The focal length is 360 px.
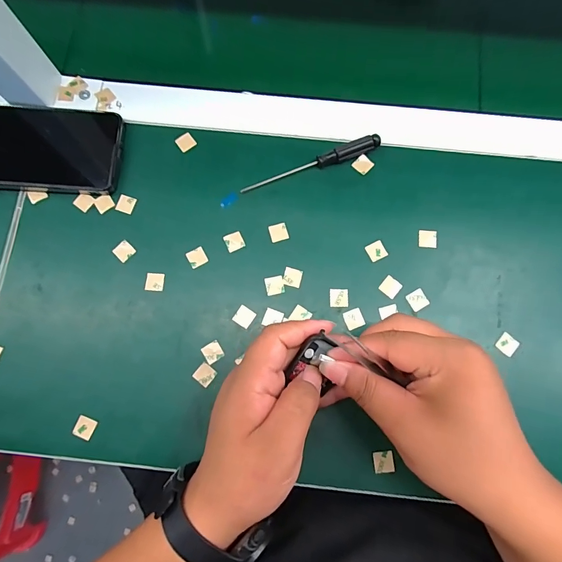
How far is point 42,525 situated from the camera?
0.910 meters

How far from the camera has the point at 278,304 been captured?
0.310m

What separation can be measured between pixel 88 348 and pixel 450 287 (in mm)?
312

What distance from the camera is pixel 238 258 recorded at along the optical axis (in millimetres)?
319

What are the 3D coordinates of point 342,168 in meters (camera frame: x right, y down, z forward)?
(0.057, -0.104, 0.333)

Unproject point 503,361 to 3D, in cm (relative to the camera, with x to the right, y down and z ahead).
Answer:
(18.5, 6.7, 30.0)

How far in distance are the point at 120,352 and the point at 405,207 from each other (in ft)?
0.912

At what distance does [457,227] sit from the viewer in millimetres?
321

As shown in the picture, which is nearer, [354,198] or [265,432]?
[265,432]

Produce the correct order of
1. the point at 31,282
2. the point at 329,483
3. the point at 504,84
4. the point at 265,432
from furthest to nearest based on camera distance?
the point at 504,84 > the point at 31,282 > the point at 329,483 > the point at 265,432

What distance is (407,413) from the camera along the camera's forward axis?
0.691 feet

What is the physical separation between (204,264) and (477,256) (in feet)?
0.787

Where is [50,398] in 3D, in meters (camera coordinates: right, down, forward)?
(-0.188, 0.096, 0.294)

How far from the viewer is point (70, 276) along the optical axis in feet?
1.035

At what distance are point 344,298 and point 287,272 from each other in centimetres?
5.4

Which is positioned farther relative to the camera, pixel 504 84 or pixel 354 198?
pixel 504 84

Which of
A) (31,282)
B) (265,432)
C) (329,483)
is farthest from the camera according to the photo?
(31,282)

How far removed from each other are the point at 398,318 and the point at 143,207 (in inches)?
9.53

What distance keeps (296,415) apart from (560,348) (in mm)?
240

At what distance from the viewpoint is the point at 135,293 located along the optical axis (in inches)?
12.27

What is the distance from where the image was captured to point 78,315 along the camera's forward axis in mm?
307

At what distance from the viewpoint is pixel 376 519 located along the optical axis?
0.876 ft

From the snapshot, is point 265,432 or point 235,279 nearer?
point 265,432
